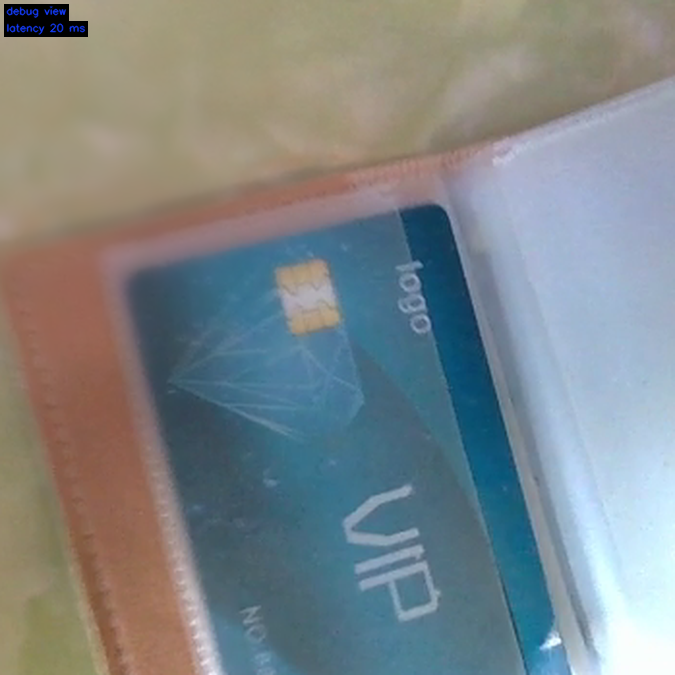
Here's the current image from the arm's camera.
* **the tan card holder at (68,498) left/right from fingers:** Left 4.1 cm
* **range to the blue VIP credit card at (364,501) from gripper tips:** 2.7 cm
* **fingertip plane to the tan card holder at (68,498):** 2.1 cm
